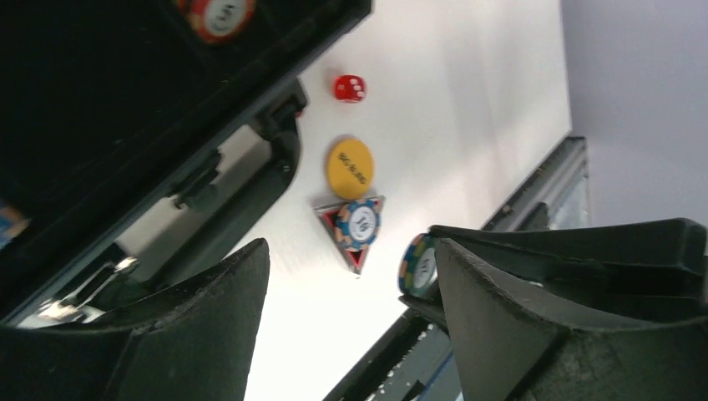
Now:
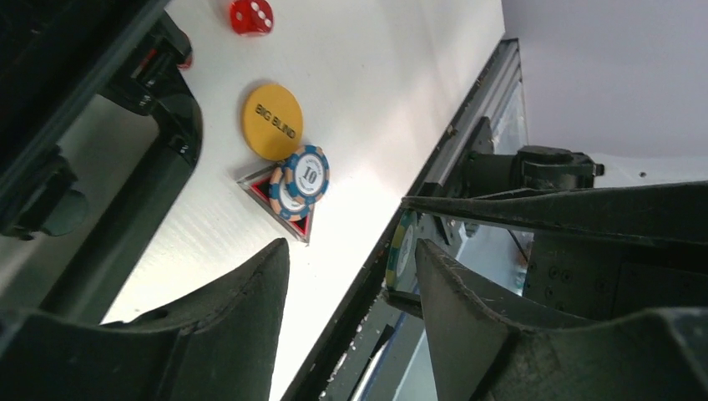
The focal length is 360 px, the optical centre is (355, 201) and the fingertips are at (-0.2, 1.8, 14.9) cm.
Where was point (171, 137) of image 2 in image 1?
[278, 161]
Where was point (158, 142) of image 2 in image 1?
[268, 163]
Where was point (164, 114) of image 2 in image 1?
[280, 143]
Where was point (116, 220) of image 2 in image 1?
[229, 213]
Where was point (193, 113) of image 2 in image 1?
[295, 147]
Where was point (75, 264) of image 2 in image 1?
[196, 236]
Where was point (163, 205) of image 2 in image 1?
[259, 209]
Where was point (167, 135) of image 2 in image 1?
[275, 160]
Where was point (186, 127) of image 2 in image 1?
[290, 156]
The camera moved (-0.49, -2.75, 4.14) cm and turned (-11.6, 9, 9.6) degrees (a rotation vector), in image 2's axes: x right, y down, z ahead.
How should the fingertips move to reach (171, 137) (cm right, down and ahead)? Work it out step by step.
In image 1: (278, 161)
Lens distortion: small
Corrected for the turn = (278, 161) rotated by (11.6, -9, -9.6) degrees = (199, 101)
Shift in y = 101 - 137 = -36 px
Pixels from centre = 101 - 201 = -100 px
Depth = (focal length * move down - pixels from centre * move ahead) / shift = (360 * (-2.75) - (-100) * 4.14) / (-36) = (-990 - (-414)) / (-36) = -576 / (-36) = 16.0 cm
Right of the camera = (x - centre x) * depth / focal length = (171 - 355) * 16.0 / 360 = -8.2 cm
Down from the camera = (y - centre y) * depth / focal length = (137 - 201) * 16.0 / 360 = -2.8 cm
Offset = (right, down, depth) - fingertips = (-8.2, -2.8, 16.0) - (-0.2, 1.8, 14.9) = (-8.0, -4.6, 1.1) cm
Between the fingers? no
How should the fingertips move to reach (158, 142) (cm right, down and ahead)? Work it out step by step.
In image 1: (268, 163)
Lens distortion: small
Corrected for the turn = (268, 163) rotated by (11.6, -9, -9.6) degrees = (188, 104)
Shift in y = 104 - 142 = -38 px
Pixels from centre = 104 - 201 = -97 px
Depth = (focal length * move down - pixels from centre * move ahead) / shift = (360 * (-2.75) - (-97) * 4.14) / (-38) = (-990 - (-401.58)) / (-38) = -588.42 / (-38) = 15.5 cm
Right of the camera = (x - centre x) * depth / focal length = (158 - 355) * 15.5 / 360 = -8.5 cm
Down from the camera = (y - centre y) * depth / focal length = (142 - 201) * 15.5 / 360 = -2.5 cm
Offset = (right, down, depth) - fingertips = (-8.5, -2.5, 15.5) - (-0.2, 1.8, 14.9) = (-8.3, -4.3, 0.6) cm
Between the fingers? no
